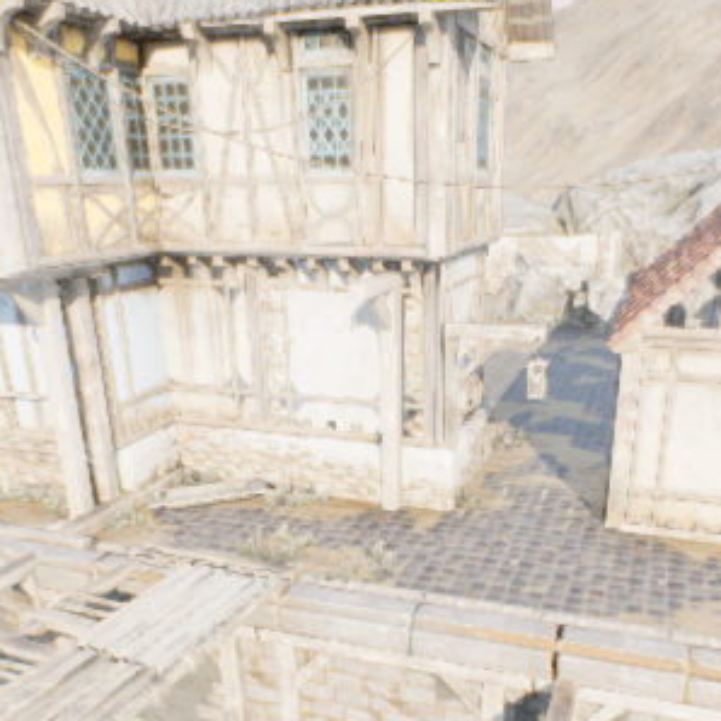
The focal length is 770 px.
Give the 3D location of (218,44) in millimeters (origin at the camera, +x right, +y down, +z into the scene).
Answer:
(-1916, -4234, 11759)

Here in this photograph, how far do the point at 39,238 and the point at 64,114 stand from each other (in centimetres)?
167

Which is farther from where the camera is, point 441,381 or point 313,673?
point 441,381

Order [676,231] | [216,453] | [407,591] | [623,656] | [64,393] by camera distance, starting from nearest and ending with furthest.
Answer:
1. [623,656]
2. [407,591]
3. [64,393]
4. [216,453]
5. [676,231]

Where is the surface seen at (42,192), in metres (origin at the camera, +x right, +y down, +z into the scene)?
(-3.95, -1.99, 10.46)

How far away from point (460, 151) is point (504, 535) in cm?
559

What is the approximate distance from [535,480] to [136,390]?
704 cm

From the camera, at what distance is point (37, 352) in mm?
12915

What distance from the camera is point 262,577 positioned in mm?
10045

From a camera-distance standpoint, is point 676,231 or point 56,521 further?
point 676,231

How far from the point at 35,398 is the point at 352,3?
24.4 ft

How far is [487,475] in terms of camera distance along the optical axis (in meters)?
13.9

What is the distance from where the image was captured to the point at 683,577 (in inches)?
390

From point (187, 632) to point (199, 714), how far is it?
9.48ft

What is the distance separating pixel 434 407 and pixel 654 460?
345 centimetres

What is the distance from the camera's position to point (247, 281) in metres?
13.0

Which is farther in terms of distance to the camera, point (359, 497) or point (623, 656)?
point (359, 497)

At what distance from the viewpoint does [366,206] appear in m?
11.4

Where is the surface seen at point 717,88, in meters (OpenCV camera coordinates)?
(33.63, -24.82, 75.91)

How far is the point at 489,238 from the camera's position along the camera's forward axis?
1364 cm

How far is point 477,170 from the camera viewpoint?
1270 centimetres

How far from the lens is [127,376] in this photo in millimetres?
12940

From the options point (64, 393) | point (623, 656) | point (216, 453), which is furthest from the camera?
point (216, 453)
